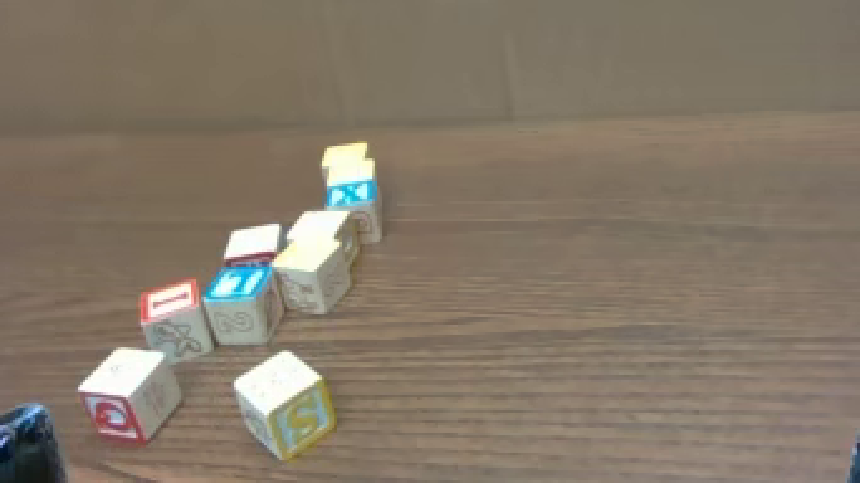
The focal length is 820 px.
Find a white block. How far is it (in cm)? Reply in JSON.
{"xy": [242, 303], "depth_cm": 42.2}
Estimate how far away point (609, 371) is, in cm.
37.3
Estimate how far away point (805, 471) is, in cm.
30.6
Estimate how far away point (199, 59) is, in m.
0.719
